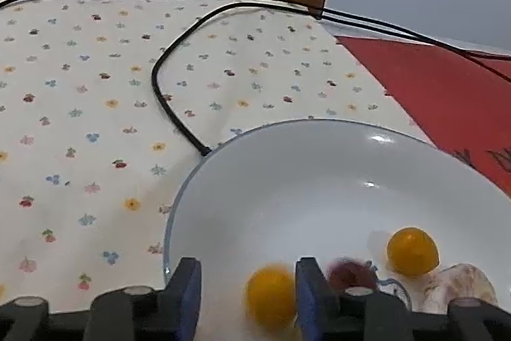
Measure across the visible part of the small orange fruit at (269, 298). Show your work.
Actual size ≈ 2.8 cm
Opposite edges: (268, 265), (271, 333)
Size in the image = √((271 - 268)² + (333 - 265)²) = 68 px
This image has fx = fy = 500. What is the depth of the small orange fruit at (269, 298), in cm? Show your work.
Depth = focal length · actual size / size in the image = 500 · 2.8 / 68 = 20.6 cm
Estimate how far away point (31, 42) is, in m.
0.325
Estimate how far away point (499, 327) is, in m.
0.082
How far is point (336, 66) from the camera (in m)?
0.402
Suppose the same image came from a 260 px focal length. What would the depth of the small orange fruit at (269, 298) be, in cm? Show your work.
Depth = focal length · actual size / size in the image = 260 · 2.8 / 68 = 10.7 cm
